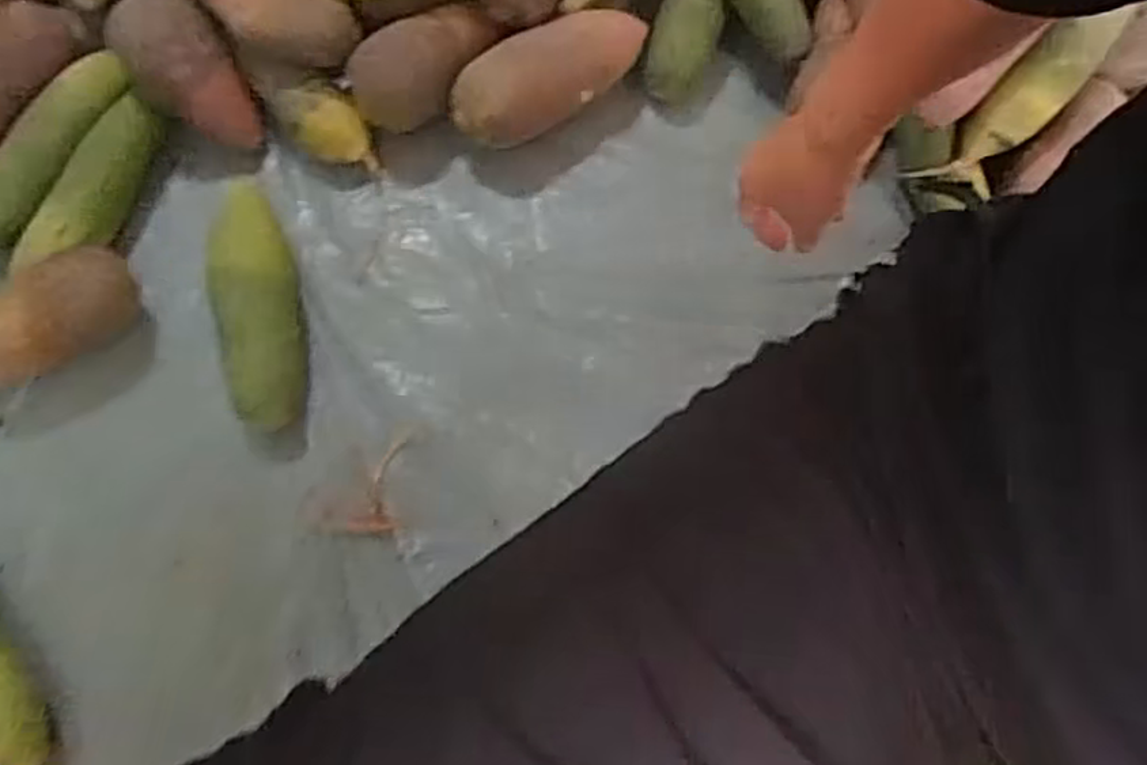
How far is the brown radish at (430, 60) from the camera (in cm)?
74.7
